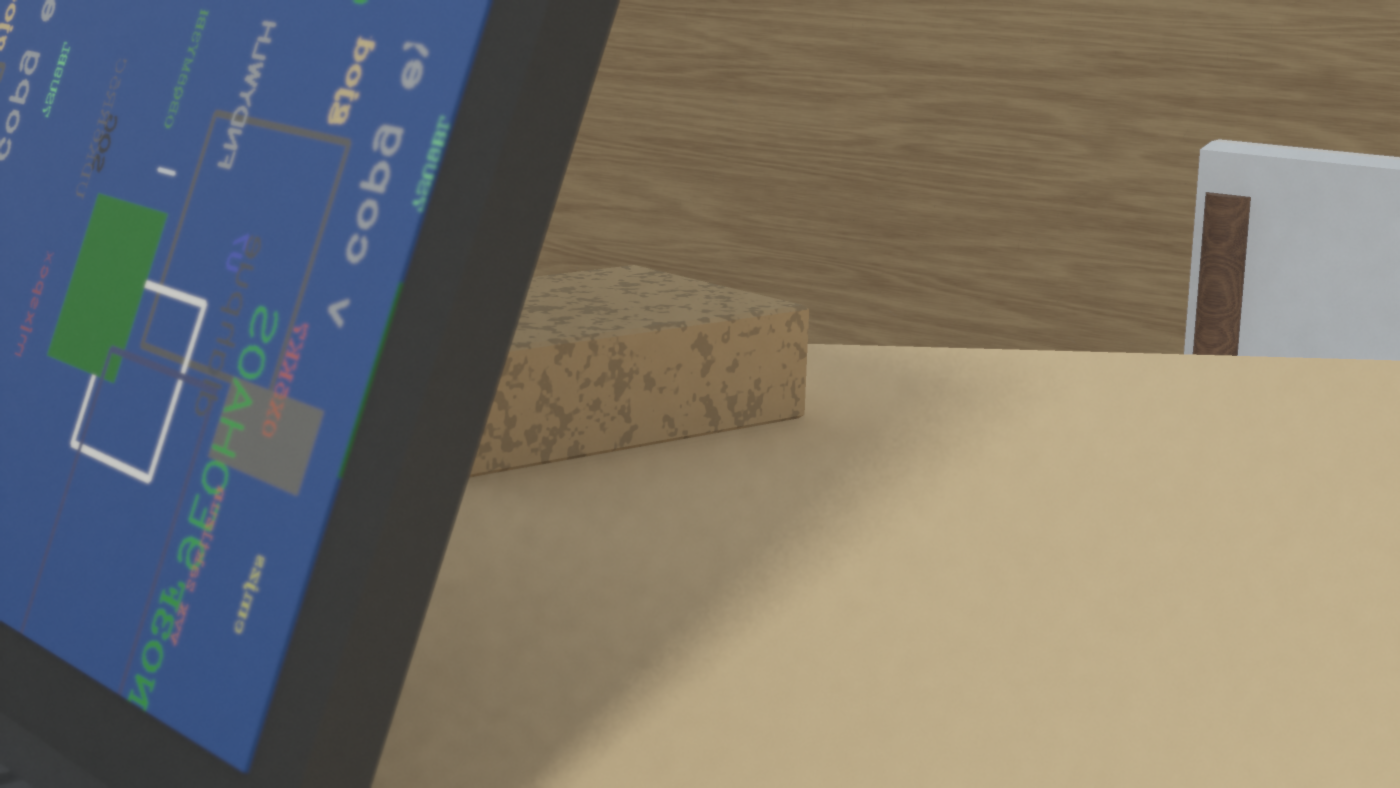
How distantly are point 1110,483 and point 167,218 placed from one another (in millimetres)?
214

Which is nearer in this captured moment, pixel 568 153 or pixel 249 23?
pixel 568 153

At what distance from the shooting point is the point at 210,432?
258mm

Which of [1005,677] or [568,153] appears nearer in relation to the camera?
[568,153]

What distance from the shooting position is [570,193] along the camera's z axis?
3042 mm

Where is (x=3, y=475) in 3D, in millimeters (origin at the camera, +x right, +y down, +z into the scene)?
(-82, 10, 288)

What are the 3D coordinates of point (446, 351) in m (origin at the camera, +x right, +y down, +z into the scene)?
(-0.024, -0.004, 0.233)

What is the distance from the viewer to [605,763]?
300mm

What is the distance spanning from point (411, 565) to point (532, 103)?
0.046m

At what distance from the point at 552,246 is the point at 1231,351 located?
1678mm

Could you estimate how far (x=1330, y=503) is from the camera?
0.431 metres

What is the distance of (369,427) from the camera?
0.238m

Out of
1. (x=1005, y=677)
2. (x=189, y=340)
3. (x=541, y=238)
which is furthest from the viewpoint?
(x=1005, y=677)

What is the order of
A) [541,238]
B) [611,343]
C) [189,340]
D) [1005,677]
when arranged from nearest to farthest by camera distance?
[541,238] → [189,340] → [1005,677] → [611,343]

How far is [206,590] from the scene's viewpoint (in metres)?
0.251

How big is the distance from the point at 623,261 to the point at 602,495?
8.543ft

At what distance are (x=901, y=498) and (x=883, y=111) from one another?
239.4 centimetres

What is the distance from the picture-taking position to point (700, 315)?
0.461 m

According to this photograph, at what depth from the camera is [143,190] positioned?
28.0 centimetres

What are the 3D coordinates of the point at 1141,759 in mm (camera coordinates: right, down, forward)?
(55, 46, 307)

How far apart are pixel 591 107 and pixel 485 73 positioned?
2786mm

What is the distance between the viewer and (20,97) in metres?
0.308

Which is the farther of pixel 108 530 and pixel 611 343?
pixel 611 343
